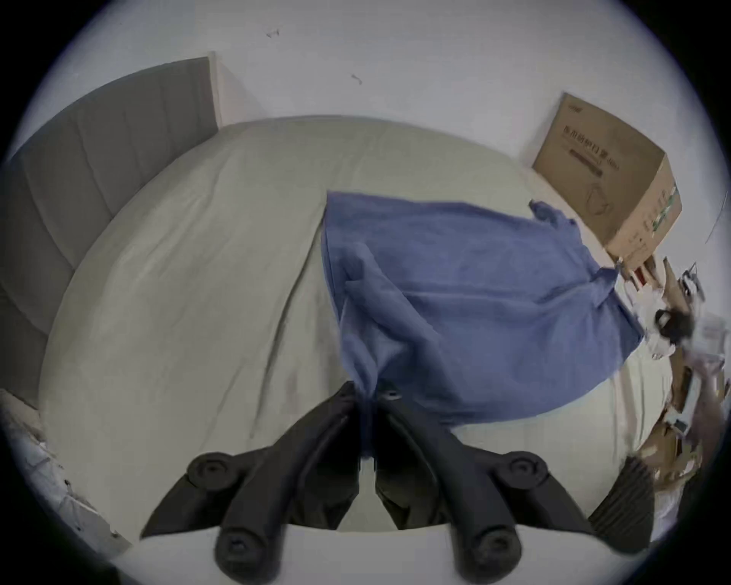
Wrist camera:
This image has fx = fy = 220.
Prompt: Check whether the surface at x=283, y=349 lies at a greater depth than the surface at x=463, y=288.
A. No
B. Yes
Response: A

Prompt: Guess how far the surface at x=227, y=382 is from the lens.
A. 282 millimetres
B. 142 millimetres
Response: B

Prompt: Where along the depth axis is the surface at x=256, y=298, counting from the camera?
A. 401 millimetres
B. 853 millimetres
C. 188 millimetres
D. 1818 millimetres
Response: C

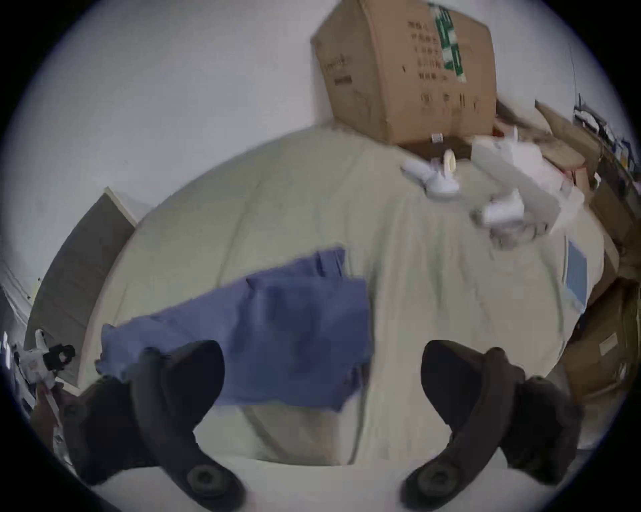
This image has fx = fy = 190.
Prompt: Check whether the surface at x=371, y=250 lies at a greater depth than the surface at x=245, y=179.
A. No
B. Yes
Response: A

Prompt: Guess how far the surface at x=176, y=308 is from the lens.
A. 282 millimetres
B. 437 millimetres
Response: A

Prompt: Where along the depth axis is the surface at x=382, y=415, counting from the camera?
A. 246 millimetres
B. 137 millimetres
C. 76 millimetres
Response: B

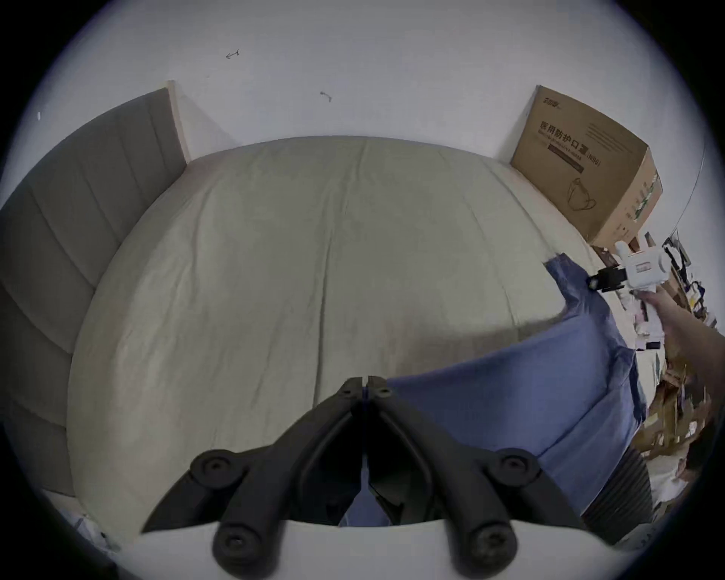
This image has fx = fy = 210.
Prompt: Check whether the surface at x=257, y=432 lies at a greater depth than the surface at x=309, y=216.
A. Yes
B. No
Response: B

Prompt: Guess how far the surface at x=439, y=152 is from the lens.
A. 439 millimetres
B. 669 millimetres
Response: B

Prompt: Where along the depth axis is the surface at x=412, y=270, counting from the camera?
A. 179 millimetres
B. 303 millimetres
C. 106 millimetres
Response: B

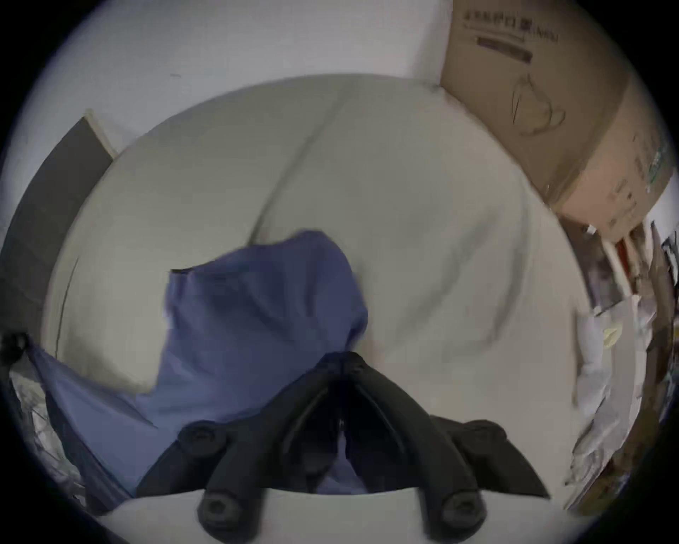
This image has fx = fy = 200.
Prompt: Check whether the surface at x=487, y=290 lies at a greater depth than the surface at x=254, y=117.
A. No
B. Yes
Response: A

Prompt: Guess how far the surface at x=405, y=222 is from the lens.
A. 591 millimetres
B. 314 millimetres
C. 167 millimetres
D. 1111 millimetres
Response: C

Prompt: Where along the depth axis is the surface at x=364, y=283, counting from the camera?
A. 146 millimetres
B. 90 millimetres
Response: A

